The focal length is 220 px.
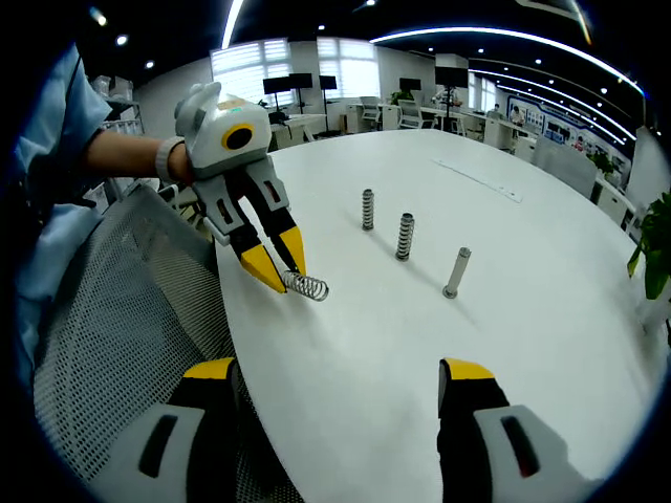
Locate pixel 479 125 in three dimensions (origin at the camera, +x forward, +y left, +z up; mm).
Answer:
(4053, -3578, 3445)

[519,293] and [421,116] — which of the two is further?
[421,116]

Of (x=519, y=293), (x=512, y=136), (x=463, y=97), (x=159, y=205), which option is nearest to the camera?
(x=519, y=293)

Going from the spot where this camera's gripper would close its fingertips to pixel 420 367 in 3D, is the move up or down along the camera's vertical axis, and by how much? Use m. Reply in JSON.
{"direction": "down", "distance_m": 0.031}

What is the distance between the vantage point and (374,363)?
0.17 metres

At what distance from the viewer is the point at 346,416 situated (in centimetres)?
14.1

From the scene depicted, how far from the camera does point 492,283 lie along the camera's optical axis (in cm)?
22.3

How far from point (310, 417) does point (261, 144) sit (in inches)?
9.39

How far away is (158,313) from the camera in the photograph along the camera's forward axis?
0.585ft

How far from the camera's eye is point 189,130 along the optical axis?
13.0 cm

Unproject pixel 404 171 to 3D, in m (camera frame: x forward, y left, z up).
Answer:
(0.494, -0.157, 0.215)

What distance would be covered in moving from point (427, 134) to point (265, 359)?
1.11m

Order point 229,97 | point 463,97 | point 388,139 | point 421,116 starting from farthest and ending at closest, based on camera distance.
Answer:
point 463,97 > point 421,116 > point 388,139 > point 229,97

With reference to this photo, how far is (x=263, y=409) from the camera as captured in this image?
14.6 cm

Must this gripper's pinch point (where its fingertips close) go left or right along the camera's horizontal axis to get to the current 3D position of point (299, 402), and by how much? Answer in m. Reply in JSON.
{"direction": "left", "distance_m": 0.037}

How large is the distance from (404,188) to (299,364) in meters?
0.38

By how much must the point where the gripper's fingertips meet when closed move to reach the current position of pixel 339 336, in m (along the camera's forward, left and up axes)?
(0.071, 0.005, -0.009)

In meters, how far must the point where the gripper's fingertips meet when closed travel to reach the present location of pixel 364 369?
0.06

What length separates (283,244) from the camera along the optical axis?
0.20 m

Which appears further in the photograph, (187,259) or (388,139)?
(388,139)

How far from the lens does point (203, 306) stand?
0.831 ft

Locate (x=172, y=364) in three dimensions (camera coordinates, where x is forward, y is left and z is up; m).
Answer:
(0.150, 0.161, -0.100)

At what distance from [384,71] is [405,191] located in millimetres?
5720

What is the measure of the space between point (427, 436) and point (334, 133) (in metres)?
5.19

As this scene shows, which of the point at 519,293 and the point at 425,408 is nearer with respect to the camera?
the point at 425,408

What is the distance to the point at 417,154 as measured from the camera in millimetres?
611

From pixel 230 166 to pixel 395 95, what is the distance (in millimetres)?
4379
